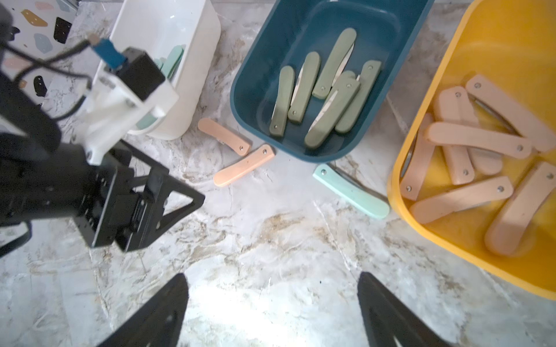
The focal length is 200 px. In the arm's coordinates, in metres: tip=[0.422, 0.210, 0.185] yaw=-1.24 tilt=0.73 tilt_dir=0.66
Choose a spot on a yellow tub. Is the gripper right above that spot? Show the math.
Yellow tub: pixel (496, 36)
Spot straight below the gripper: (310, 243)
Gap right in the picture ≈ 0.214 m
Gap up in the picture ≈ 0.216 m
Picture right, in the arm's axes = (cos(yaw), sin(yaw)) = (cos(-1.24), sin(-1.24)) = (0.325, -0.946)
Picture up, in the arm's axes = (-sin(yaw), cos(yaw)) = (0.946, 0.325)
Move = gap right × picture right + gap up × picture up = 0.214 × (0.325, -0.946) + 0.216 × (0.946, 0.325) = (0.274, -0.132) m
Target = tip + move = (0.422, 0.210) + (0.274, -0.132) = (0.696, 0.078) m
Distance to move = √(0.274² + (-0.132)²) = 0.304 m
Lined up (within 0.02 m)? 0.304 ≥ 0.02, so no
